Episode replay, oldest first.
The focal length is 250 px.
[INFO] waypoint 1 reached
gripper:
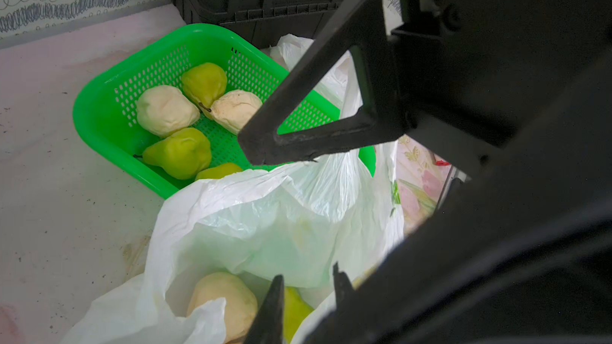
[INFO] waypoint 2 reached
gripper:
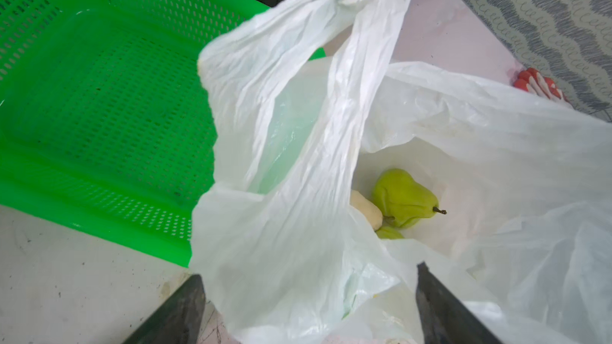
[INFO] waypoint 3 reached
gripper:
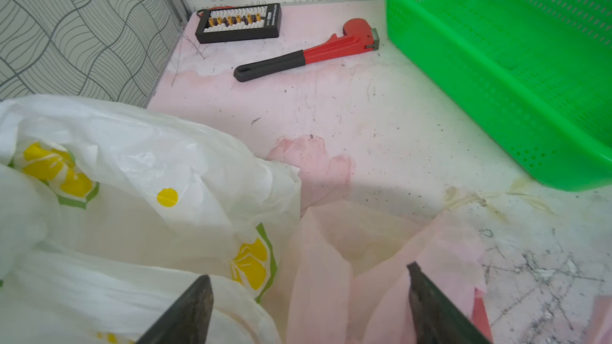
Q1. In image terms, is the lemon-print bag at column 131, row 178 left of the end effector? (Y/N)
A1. Y

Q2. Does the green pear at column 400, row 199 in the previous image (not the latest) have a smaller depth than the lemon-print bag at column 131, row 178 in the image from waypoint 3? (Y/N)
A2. N

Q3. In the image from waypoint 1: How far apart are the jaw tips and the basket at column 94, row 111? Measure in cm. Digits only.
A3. 34.6

